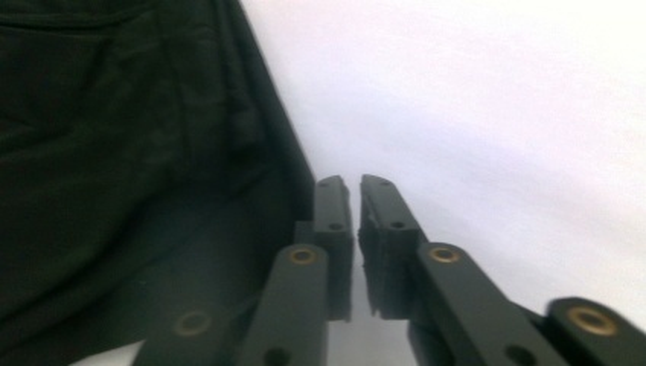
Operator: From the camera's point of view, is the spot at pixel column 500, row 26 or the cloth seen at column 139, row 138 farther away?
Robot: spot at pixel column 500, row 26
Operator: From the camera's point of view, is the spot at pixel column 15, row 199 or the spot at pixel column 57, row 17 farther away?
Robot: spot at pixel column 57, row 17
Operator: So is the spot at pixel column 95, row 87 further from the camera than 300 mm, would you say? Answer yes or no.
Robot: No
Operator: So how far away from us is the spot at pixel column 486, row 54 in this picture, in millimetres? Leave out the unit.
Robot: 186
